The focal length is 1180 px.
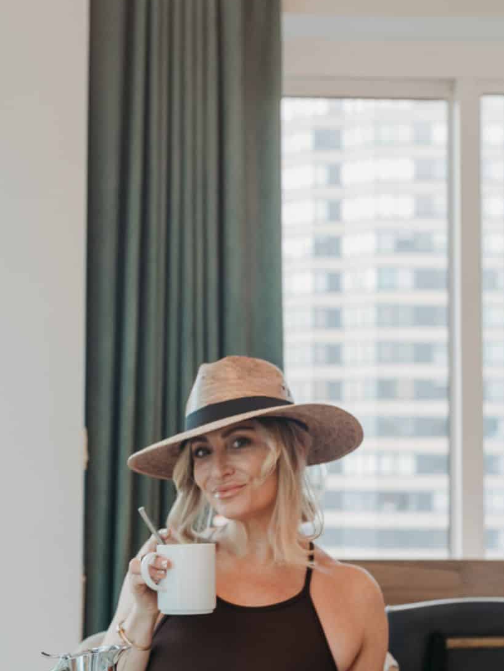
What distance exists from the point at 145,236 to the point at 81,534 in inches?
31.1

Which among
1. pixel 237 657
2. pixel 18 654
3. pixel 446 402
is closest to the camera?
pixel 237 657

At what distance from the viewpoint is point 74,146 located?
297 centimetres

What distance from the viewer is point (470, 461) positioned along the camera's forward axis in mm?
3408

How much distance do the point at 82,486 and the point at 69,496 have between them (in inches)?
2.1

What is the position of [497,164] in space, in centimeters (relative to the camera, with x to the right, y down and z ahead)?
(73, -51, 356)

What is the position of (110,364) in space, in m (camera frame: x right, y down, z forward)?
(-0.36, 0.07, 2.98)

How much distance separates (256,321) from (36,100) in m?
0.80

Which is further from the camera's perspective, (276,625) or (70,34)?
(70,34)

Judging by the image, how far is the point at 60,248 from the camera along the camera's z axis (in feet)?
9.61

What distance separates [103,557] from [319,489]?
2.45ft

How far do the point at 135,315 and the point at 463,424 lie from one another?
105 centimetres

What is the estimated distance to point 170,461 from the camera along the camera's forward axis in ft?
7.11

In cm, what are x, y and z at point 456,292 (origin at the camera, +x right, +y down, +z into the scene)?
(60, -12, 347)

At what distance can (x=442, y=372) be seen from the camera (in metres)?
3.49

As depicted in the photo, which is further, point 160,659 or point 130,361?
point 130,361

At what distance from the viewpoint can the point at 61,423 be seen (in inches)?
113

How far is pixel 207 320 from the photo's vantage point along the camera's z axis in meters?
3.06

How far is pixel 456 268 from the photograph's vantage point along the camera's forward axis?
348 cm

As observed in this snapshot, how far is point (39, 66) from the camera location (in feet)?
9.76

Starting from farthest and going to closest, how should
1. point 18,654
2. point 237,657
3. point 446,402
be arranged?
1. point 446,402
2. point 18,654
3. point 237,657

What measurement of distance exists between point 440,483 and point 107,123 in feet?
4.58

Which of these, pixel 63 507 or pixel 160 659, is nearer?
pixel 160 659
